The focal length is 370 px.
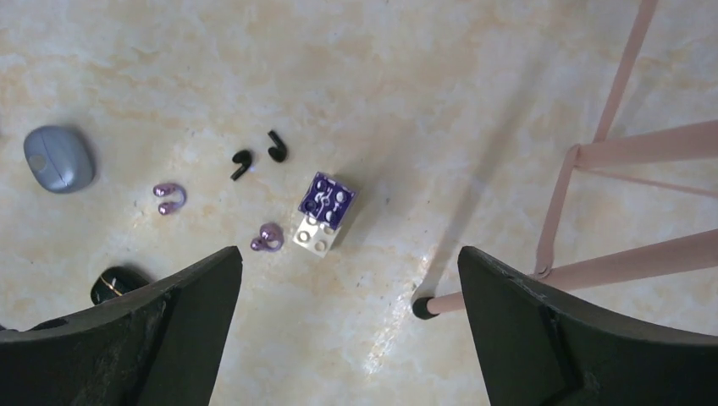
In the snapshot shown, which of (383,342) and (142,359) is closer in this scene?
(142,359)

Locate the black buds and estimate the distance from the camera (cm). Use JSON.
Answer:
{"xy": [241, 162], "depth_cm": 33.8}

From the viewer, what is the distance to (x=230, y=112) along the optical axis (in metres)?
0.341

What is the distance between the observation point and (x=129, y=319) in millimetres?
76

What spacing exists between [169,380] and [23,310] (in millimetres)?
397

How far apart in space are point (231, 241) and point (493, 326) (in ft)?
0.935

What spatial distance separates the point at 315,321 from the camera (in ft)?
1.141

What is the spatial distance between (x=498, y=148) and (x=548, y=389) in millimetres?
280

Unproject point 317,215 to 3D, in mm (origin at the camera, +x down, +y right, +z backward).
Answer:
(7, -30, -265)

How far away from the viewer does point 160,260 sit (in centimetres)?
35.1

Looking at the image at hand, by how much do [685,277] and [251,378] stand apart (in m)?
0.417

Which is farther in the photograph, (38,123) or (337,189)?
(38,123)

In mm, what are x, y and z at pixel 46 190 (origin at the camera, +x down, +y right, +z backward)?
(-14, -305, -352)

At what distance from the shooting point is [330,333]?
1.141 feet

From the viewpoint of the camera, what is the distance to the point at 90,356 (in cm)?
6.4

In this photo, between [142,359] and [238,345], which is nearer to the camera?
[142,359]

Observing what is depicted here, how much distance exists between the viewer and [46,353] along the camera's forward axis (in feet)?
0.180

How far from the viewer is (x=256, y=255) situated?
34.7 centimetres
